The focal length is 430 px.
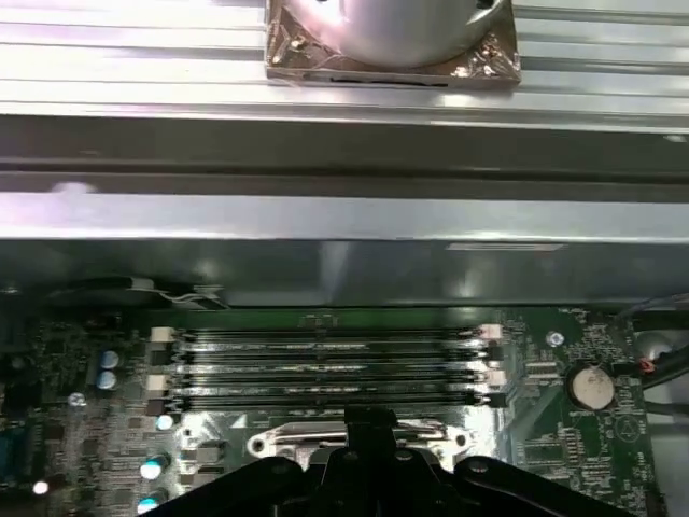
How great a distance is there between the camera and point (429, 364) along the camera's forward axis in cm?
20.6

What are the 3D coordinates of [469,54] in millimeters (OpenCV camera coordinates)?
(79, -131, 263)

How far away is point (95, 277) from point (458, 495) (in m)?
0.14

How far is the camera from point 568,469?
0.20 m

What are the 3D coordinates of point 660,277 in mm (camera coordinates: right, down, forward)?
(116, 5, 154)

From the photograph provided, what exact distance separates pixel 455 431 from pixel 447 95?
196 millimetres

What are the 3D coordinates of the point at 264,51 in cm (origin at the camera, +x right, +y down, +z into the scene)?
(-4.9, -13.3, 26.3)

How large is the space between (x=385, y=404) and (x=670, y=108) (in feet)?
0.84

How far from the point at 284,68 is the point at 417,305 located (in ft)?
0.53

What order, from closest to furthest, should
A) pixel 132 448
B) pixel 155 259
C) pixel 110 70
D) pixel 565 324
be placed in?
pixel 155 259 < pixel 132 448 < pixel 565 324 < pixel 110 70

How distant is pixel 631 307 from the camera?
0.689 ft

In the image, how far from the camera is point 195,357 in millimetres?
199

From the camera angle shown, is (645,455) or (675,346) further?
(675,346)

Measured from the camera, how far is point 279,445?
194 millimetres

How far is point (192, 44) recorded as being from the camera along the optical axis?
10.08 inches

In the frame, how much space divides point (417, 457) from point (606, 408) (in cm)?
15.1

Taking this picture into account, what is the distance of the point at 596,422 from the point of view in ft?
0.68

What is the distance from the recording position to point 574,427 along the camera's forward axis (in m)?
0.21

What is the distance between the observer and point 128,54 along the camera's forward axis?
251mm

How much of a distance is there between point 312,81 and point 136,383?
197mm

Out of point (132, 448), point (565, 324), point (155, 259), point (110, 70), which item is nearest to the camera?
point (155, 259)

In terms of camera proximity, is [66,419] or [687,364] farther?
[687,364]

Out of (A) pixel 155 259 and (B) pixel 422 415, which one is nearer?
(A) pixel 155 259
